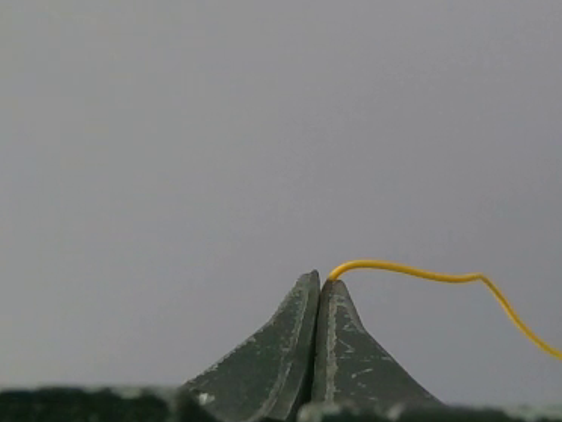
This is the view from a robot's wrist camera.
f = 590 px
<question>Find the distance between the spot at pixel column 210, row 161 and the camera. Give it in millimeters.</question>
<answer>Close to 642 millimeters.</answer>
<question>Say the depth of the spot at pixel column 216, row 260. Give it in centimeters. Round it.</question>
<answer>64 centimeters, roughly.</answer>
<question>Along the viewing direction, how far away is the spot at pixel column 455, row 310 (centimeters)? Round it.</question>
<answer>Close to 69 centimeters.</answer>
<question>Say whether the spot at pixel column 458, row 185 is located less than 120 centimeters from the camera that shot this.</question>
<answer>Yes</answer>
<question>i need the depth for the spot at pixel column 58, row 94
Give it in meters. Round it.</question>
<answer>Looks like 0.61 meters.</answer>
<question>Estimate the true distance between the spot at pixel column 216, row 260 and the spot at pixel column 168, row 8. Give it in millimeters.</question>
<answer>Approximately 270 millimeters.</answer>
